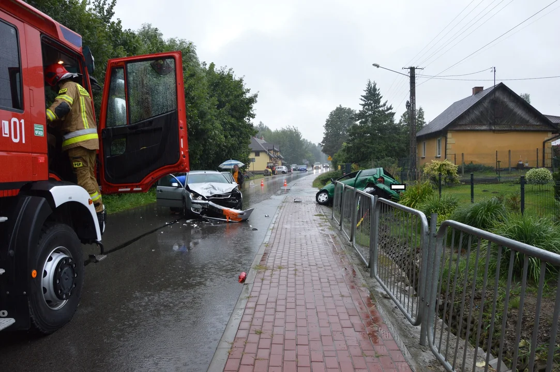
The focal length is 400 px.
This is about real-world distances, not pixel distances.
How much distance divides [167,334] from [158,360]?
561mm

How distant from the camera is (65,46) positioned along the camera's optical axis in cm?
438

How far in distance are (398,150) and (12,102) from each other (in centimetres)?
3449

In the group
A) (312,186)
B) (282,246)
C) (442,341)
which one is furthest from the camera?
(312,186)

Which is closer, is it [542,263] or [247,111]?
[542,263]

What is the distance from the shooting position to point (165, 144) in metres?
5.64

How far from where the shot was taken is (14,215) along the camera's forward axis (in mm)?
3424

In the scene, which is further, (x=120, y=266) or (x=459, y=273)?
(x=120, y=266)

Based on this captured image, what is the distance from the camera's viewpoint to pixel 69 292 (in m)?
4.08

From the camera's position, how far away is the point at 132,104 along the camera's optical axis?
222 inches

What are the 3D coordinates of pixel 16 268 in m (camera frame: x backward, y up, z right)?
(-3.38, -0.70, -2.23)

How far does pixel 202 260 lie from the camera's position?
7105 mm

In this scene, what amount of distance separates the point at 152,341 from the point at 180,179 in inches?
389

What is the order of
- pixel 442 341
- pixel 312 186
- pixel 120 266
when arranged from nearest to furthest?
pixel 442 341
pixel 120 266
pixel 312 186

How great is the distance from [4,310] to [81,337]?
2.56 feet

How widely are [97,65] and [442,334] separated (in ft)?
42.0

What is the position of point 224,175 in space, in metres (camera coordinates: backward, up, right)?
(-14.03, 0.37, -1.96)

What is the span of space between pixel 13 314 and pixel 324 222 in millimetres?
8666

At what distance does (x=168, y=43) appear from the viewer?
100 ft

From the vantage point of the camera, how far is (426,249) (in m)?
3.64

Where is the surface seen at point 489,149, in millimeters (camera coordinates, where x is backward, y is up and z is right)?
(-31219, 2892, 16380)

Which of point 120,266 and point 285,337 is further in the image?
point 120,266

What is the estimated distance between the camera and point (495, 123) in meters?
31.0
